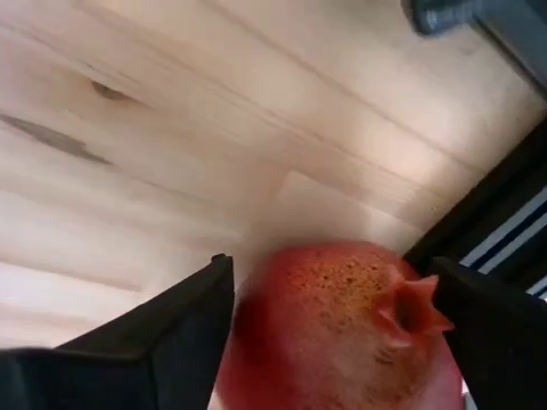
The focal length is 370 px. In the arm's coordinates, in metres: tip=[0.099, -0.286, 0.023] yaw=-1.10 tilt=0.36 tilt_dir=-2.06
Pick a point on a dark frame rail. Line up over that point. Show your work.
Dark frame rail: at (533, 195)
Spot straight below the gripper: (338, 269)
Gap right in the picture: about 0.077 m
Gap up in the picture: about 0.004 m
Picture right, in the arm's axes = (cos(yaw), sin(yaw)) = (cos(-1.10), sin(-1.10)) = (0.454, -0.891)
Picture up, in the arm's axes = (-sin(yaw), cos(yaw)) = (0.891, 0.454)
Move = gap right * picture right + gap up * picture up = 0.077 * (0.454, -0.891) + 0.004 * (0.891, 0.454) = (0.039, -0.067) m
New position = tip + move = (0.099, -0.286) + (0.039, -0.067) = (0.138, -0.353) m
Length of the move = sqrt(0.039^2 + (-0.067)^2) = 0.078 m
Lined up to begin with (within 0.02 m)? 0.078 >= 0.02, so no
